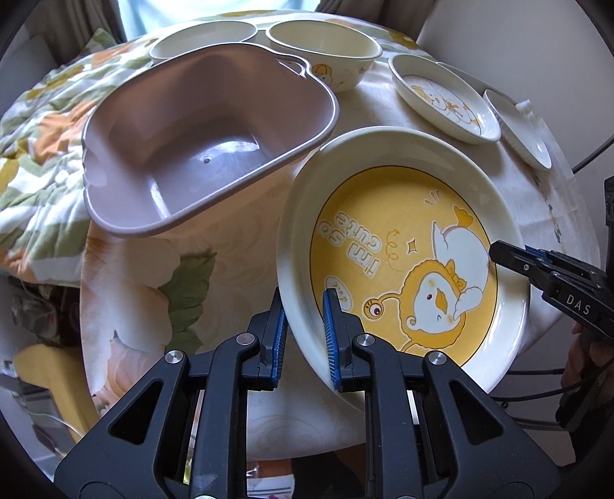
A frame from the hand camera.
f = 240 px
The camera sees point (x=246, y=247) at a depth of 13.7 centimeters.
The scene depth at point (x=327, y=256) is 13.7 centimeters.
The camera is separated from point (x=485, y=114) by 23.1 centimeters.
Point (x=192, y=79) has a depth from the camera of 14.1 centimeters.
From the viewpoint of this photo, point (x=111, y=162) is 11.1 centimeters away.
Measured from the camera, point (x=233, y=357) is 6.8 centimeters away.
Point (x=341, y=377) appears at a camera distance of 6.5 centimeters.
